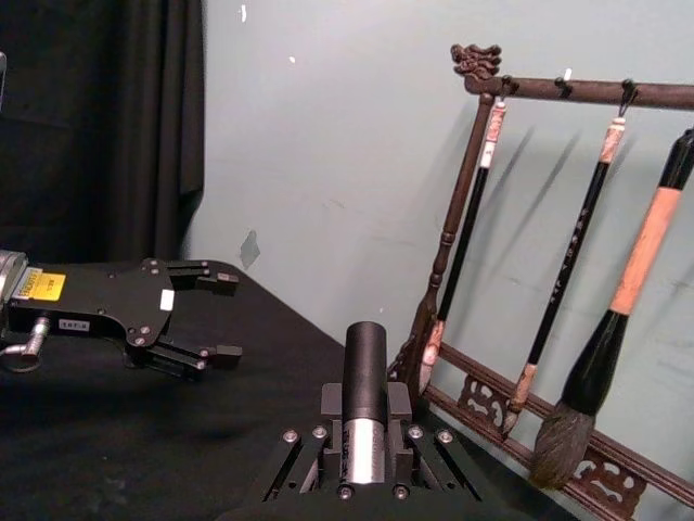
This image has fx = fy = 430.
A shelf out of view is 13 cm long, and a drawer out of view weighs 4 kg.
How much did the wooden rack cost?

Can't tell from the photo.

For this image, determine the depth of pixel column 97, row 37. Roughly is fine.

Pixel column 97, row 37 has a depth from the camera of 78 centimetres.

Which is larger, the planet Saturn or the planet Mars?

Saturn is larger than Mars.

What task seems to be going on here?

A robot gripper seems to be holding or moving a small object above a black surface.

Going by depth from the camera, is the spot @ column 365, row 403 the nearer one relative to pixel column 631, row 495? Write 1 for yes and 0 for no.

1

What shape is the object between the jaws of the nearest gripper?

It is a cylinder.

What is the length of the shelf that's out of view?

13 cm

